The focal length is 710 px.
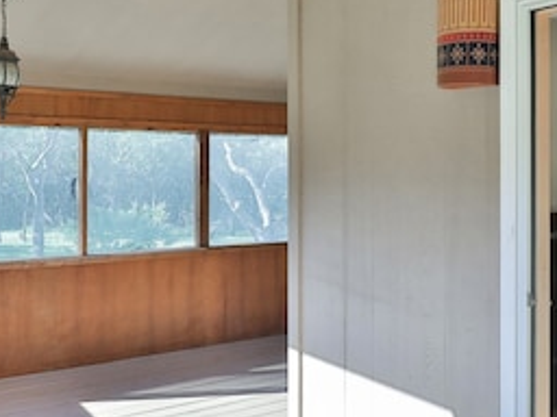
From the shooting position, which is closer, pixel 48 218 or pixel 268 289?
pixel 48 218

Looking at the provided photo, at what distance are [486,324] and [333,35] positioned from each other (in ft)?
4.79

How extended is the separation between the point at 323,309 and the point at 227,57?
2562 mm

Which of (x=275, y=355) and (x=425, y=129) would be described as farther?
(x=275, y=355)

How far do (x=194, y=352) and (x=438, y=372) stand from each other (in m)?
3.54

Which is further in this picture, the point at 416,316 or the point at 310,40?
the point at 310,40

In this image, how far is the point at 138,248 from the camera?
582 cm

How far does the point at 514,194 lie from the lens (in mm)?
2327

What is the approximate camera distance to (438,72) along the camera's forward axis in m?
2.46

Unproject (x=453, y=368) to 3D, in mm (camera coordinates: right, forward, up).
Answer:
(637, 2608, -577)

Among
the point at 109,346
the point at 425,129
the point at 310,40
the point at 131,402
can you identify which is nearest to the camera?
the point at 425,129

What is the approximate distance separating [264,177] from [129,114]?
1.46m

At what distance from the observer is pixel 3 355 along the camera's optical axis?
5132 millimetres

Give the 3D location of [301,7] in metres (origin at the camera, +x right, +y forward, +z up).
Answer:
(0.11, 3.41, 0.98)

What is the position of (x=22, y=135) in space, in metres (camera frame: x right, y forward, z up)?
(-1.87, 5.21, 0.54)

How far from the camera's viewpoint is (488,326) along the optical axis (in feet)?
8.04

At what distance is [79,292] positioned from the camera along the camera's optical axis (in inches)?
215

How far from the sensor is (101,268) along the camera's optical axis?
5564mm

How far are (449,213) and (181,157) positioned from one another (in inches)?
147

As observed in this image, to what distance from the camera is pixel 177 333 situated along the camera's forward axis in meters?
6.00

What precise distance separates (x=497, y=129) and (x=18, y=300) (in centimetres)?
395

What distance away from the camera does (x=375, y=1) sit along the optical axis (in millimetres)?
2909

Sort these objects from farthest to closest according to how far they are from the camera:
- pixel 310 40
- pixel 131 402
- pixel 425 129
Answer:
pixel 131 402, pixel 310 40, pixel 425 129
